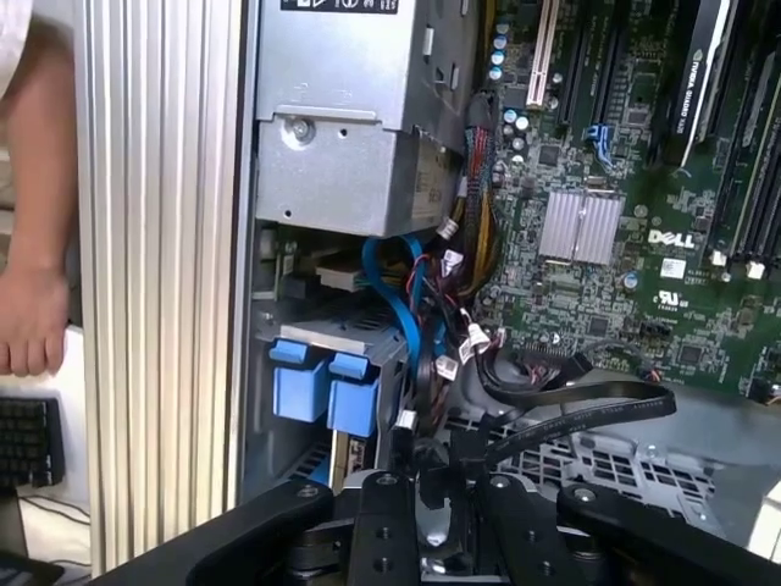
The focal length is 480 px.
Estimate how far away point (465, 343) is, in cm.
26.9
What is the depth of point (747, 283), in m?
0.29
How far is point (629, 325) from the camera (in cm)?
31.4
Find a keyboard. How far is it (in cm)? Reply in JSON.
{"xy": [31, 432], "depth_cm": 66.1}
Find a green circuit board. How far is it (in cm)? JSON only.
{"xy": [716, 316], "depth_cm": 29.9}
